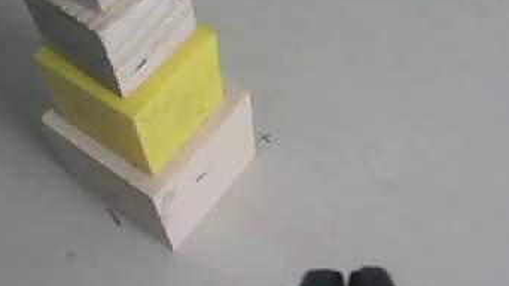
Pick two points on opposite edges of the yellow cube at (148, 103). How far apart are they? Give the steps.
Physical span ~ 8.3 cm
Opposite edges: (62, 116), (223, 93)
Span in the image = sqrt((223 - 62)**2 + (116 - 93)**2) = 163 px
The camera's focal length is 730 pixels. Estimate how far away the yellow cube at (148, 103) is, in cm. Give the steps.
Depth = focal length * physical span / span in the image = 730 * 8.3 / 163 = 37.2 cm
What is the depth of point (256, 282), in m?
0.442
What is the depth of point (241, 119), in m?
0.431
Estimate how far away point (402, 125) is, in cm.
50.2
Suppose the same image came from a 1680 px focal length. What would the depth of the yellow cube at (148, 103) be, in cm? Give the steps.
Depth = focal length * physical span / span in the image = 1680 * 8.3 / 163 = 85.5 cm
